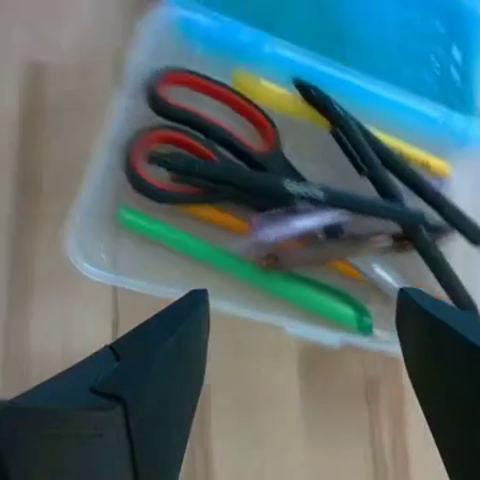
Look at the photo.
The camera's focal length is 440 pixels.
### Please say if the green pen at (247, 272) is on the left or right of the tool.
Left

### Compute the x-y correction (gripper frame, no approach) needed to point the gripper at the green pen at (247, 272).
Left 0.9 inches, down 1.3 inches

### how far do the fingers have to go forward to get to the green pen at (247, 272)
3.7 inches

